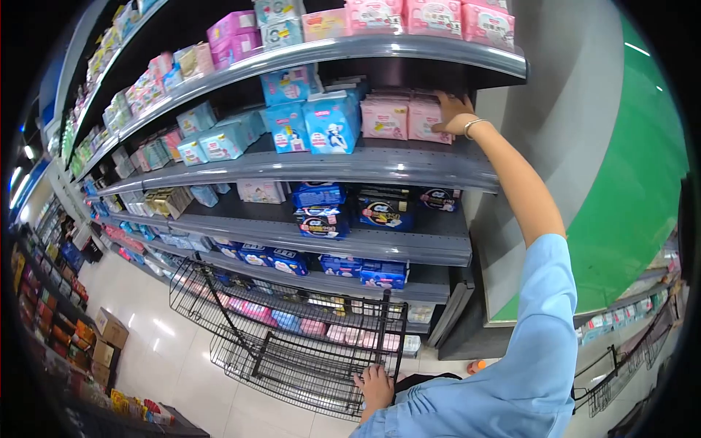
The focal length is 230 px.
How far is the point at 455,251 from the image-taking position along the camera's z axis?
54.9 cm

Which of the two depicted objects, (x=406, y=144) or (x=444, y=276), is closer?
(x=406, y=144)

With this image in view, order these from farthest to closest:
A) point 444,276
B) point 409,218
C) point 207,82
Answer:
point 444,276, point 409,218, point 207,82

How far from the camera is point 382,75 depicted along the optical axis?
1233 millimetres

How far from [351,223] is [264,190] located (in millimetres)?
334

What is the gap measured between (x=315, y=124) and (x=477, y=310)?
962 millimetres

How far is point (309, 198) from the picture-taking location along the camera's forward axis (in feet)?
1.803

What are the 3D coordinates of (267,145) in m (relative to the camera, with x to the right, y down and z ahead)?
(-0.253, -0.244, 0.601)

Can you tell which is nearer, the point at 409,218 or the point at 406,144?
the point at 406,144

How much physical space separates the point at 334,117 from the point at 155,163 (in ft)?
2.623

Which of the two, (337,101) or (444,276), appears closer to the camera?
(337,101)

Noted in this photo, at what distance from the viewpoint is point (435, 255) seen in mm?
589

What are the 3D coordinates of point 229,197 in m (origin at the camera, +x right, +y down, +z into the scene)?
(-0.548, -0.132, 0.877)

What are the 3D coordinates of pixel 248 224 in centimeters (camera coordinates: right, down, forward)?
(-36.2, -1.3, 71.9)

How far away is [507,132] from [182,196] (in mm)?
1328

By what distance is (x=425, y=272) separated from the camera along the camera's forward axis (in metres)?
0.774

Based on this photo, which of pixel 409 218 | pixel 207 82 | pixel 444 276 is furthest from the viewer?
pixel 444 276

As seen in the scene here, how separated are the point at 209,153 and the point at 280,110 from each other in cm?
26.7

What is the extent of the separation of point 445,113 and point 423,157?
4.18 inches

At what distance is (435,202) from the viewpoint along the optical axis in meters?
0.639

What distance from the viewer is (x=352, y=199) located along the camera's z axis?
0.609 m

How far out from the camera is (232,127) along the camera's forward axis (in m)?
0.470

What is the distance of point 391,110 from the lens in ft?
1.374
